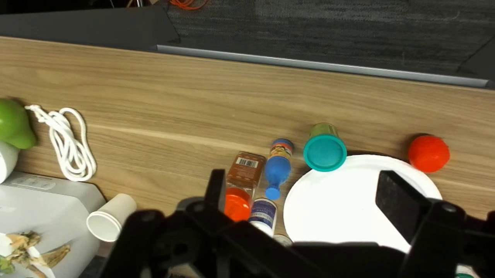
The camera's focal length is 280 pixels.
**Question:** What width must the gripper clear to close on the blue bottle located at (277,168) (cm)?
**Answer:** Around 3.2 cm

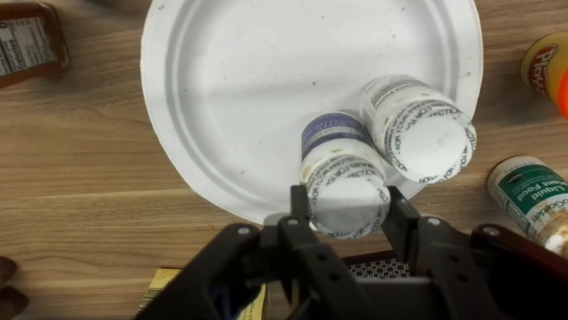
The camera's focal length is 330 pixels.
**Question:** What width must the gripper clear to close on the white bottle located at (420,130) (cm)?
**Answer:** Around 4.2 cm

